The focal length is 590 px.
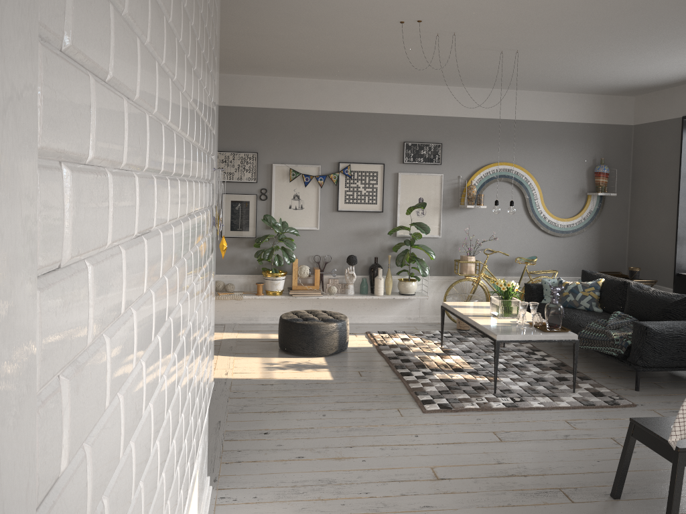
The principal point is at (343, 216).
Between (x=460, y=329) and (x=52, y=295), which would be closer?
(x=52, y=295)

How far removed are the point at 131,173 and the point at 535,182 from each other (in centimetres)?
722

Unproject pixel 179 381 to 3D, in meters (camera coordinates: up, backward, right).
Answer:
(-0.49, -1.76, -0.48)

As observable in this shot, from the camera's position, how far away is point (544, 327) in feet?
16.9

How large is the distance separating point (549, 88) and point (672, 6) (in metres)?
3.31

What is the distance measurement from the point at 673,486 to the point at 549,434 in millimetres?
1284

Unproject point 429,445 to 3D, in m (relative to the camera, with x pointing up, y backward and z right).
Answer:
(-1.50, -3.89, 0.57)

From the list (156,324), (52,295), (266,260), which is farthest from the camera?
(266,260)

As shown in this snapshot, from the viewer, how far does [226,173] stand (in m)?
7.09

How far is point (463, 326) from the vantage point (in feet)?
23.4

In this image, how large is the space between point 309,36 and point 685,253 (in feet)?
16.6

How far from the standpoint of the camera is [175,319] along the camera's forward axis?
1.60m

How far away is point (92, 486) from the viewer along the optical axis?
30.9 inches

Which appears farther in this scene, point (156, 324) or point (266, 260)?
point (266, 260)

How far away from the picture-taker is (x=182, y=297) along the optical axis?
180cm

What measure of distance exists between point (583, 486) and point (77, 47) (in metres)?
3.63

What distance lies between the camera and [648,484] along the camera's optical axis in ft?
11.2

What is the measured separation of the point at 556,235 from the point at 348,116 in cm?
312

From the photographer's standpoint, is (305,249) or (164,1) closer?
(164,1)

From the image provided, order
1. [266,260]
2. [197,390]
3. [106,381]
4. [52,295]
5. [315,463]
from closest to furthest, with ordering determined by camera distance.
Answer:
1. [52,295]
2. [106,381]
3. [197,390]
4. [315,463]
5. [266,260]

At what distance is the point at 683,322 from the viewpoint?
5143 mm

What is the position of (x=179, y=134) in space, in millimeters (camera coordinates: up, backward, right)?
(223, -1618, -447)

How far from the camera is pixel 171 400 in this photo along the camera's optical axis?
1.54 metres
